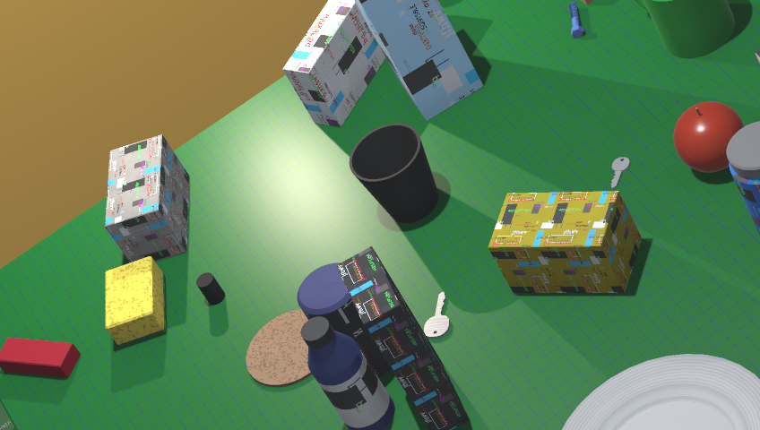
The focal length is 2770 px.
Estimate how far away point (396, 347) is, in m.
2.654
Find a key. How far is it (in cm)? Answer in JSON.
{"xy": [437, 322], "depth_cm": 284.6}
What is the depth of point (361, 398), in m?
2.747
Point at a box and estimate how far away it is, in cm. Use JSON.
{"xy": [565, 242], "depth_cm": 274.7}
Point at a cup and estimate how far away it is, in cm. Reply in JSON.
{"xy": [396, 171], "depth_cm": 298.5}
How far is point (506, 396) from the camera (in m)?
2.748
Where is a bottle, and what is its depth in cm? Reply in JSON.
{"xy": [347, 377], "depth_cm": 272.4}
